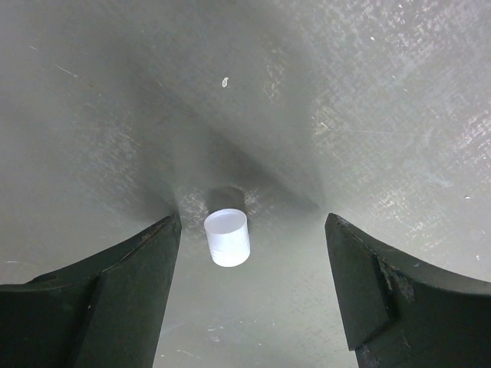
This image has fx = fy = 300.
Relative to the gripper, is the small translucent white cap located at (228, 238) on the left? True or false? true
